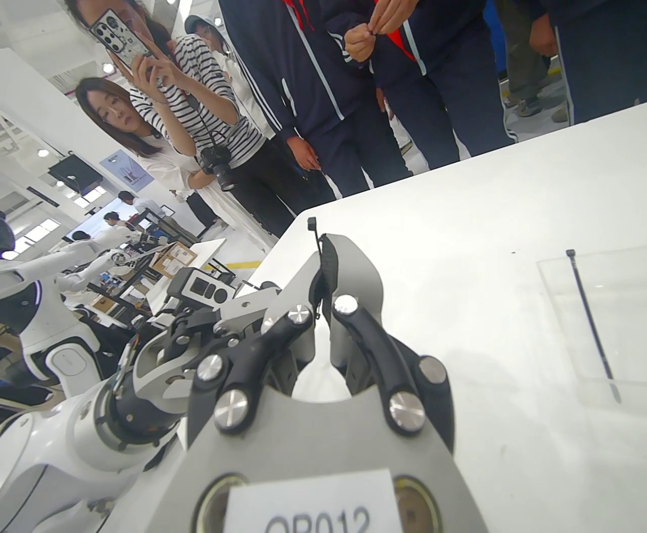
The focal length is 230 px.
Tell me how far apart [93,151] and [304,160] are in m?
3.778

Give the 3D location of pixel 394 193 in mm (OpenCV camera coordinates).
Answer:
(112, -116, 463)

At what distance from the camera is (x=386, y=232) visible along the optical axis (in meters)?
0.394

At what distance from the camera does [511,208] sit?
280 mm

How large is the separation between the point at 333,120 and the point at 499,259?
748 mm

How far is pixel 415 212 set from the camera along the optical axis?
38.4cm

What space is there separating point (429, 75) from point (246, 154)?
79.8 cm

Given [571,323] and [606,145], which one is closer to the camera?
[571,323]

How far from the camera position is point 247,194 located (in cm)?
111.2

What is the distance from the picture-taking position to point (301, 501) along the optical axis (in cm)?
4.6

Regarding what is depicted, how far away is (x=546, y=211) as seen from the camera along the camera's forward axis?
25.1 cm

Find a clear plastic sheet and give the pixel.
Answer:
[621,283]

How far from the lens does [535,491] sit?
13.7cm

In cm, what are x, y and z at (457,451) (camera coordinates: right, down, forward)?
(8.8, 15.2, 16.9)

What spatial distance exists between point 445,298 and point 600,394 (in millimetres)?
125

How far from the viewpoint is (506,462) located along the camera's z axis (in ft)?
0.499

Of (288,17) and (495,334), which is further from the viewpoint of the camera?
(288,17)

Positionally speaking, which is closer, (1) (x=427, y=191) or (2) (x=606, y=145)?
(2) (x=606, y=145)
